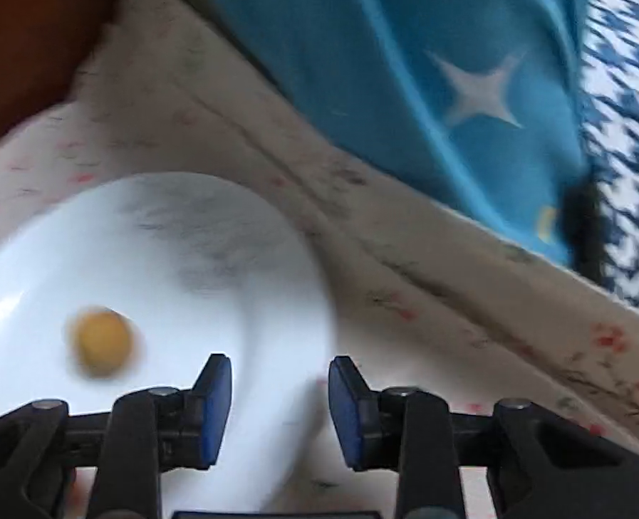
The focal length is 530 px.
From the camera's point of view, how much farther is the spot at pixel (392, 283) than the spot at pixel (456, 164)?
0.053 metres
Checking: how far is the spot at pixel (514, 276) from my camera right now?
0.142 metres
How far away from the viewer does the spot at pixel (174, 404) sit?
0.103 metres
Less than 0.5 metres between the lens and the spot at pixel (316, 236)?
Yes
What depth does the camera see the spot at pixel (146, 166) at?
0.298 metres
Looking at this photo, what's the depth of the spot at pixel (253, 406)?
0.190 metres
